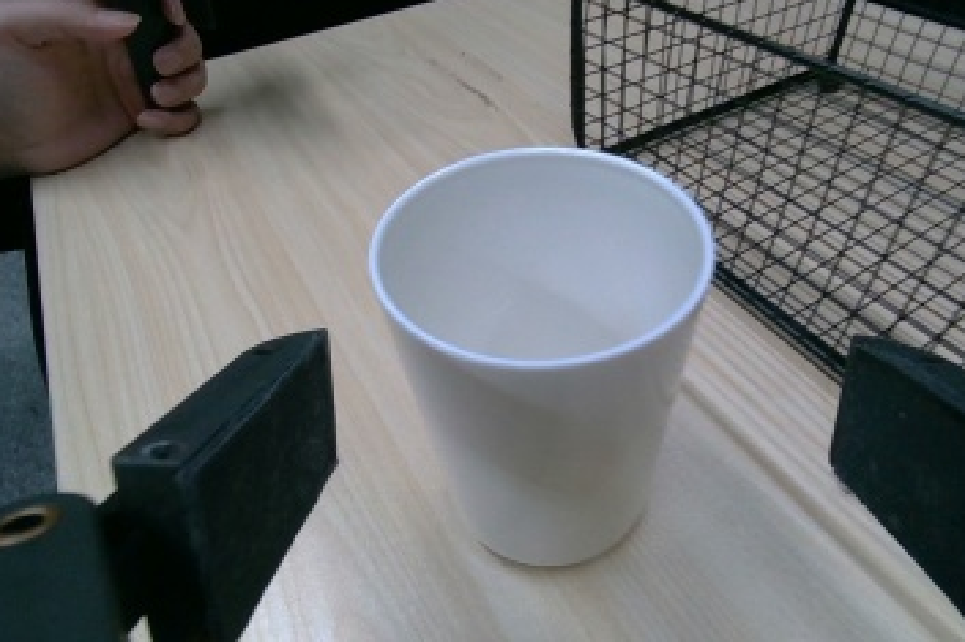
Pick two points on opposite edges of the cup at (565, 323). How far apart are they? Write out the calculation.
True span ≈ 11.0 cm
Edges: (502, 152), (638, 518)
Span in pixels = sqrt((638 - 502)^2 + (518 - 152)^2) = 390 px
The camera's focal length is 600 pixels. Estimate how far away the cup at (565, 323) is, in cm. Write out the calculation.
Depth = focal length * true span / span in pixels = 600 * 11.0 / 390 = 16.9 cm
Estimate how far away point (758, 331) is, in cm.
24.2
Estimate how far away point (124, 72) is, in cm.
35.3
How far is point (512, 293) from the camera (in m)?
0.174
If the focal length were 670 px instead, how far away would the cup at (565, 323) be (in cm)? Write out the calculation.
Depth = focal length * true span / span in pixels = 670 * 11.0 / 390 = 18.9 cm
